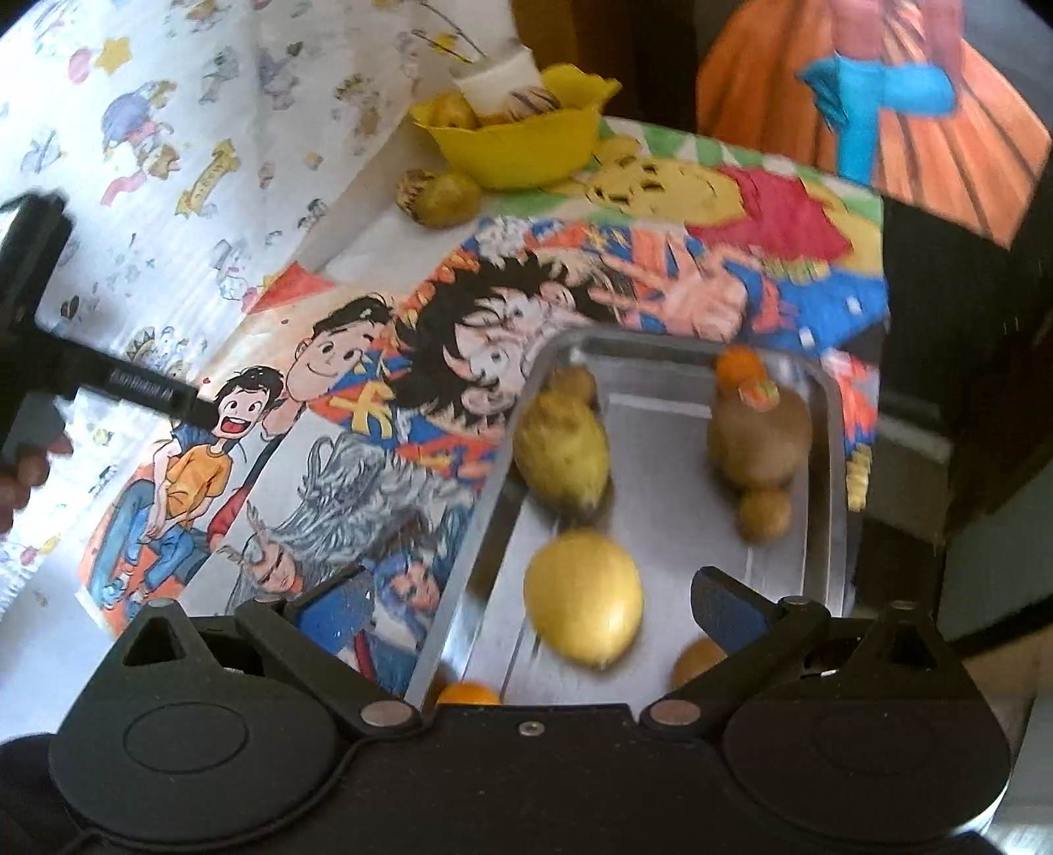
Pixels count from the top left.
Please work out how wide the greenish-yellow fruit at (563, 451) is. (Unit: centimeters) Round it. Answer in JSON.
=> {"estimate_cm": 5}
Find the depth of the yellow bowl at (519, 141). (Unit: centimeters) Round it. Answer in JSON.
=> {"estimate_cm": 38}
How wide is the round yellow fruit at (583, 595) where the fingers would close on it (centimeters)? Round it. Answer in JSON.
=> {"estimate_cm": 6}
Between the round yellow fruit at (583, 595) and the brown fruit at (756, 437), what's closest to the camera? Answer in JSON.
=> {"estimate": "round yellow fruit"}
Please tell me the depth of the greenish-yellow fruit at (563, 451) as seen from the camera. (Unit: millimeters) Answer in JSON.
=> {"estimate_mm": 241}
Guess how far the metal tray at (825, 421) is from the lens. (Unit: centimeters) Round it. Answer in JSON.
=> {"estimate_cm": 26}
